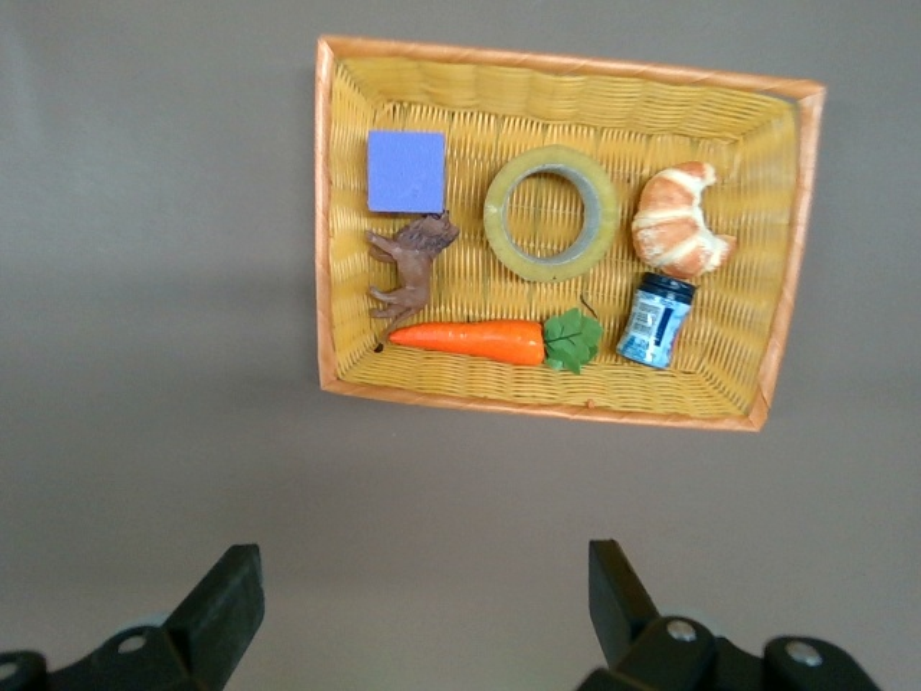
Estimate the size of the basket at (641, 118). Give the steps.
True size ≈ 39.1 cm
Edge pixels: (317, 214), (800, 258)
Apparent size = √((800 - 317)² + (258 - 214)²) = 485 px
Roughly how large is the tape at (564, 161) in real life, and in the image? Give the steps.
True size ≈ 10.9 cm
Edge pixels: (549, 146), (549, 281)
Apparent size = 281 - 146 = 135 px
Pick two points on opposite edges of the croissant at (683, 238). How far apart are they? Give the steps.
True size ≈ 9.5 cm
Edge pixels: (662, 170), (695, 277)
Apparent size = √((695 - 662)² + (277 - 170)²) = 112 px
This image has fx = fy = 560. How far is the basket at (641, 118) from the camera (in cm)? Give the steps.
Depth = focal length × true size / apparent size = 560 × 39.1 / 485 = 45.1 cm
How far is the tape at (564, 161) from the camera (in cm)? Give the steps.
Depth = focal length × true size / apparent size = 560 × 10.9 / 135 = 45.2 cm
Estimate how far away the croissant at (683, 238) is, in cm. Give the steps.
Depth = focal length × true size / apparent size = 560 × 9.5 / 112 = 47.5 cm
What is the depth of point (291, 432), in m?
0.551
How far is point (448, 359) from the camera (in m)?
0.517
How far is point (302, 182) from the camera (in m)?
0.503
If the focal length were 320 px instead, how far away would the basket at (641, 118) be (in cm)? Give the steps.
Depth = focal length × true size / apparent size = 320 × 39.1 / 485 = 25.8 cm
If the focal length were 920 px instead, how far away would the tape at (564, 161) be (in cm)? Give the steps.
Depth = focal length × true size / apparent size = 920 × 10.9 / 135 = 74.3 cm
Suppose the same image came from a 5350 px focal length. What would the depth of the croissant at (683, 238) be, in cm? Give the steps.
Depth = focal length × true size / apparent size = 5350 × 9.5 / 112 = 453.8 cm
